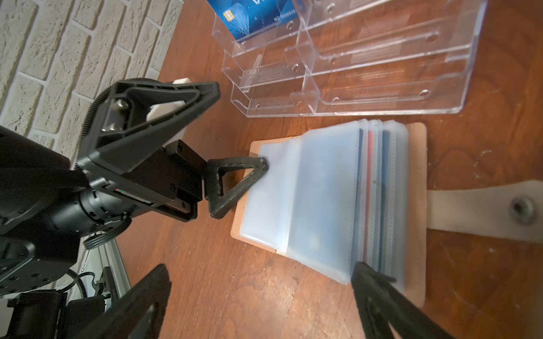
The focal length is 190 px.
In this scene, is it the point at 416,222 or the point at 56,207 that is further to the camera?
the point at 56,207

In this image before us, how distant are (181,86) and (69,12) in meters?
0.60

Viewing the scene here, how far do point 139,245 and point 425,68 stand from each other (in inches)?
19.00

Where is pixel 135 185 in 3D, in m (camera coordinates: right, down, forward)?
(-0.092, 0.013, 0.139)

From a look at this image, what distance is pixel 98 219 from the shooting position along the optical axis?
166 mm

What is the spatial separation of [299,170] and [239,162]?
7.5cm

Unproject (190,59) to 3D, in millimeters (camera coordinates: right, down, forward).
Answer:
(-153, -215, 409)

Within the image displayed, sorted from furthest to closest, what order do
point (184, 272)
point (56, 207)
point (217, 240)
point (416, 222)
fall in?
1. point (184, 272)
2. point (217, 240)
3. point (56, 207)
4. point (416, 222)

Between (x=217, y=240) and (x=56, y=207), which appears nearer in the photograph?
(x=56, y=207)

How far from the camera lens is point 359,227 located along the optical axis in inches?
4.46

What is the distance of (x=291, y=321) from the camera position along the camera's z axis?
15.4cm

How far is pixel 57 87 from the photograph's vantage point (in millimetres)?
473

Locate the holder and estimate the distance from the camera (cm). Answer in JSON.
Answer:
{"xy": [323, 191], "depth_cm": 13.2}

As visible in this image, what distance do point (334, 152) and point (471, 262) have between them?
0.09 m

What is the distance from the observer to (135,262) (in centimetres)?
37.6

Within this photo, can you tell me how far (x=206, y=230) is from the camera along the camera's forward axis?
0.25 metres

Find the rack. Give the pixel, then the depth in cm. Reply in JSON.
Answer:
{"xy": [381, 73], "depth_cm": 14.7}

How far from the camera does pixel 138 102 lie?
0.15m

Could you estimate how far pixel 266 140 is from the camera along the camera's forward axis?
8.29 inches

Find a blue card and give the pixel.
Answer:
[249, 17]
